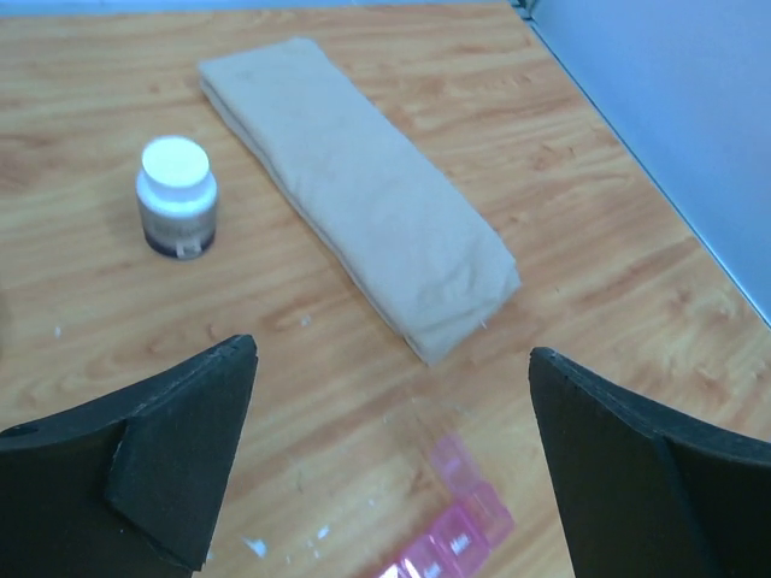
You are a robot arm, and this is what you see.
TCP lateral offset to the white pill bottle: Left: 5 inches.
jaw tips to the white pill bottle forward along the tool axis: 6 inches.
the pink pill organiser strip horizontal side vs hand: Right.
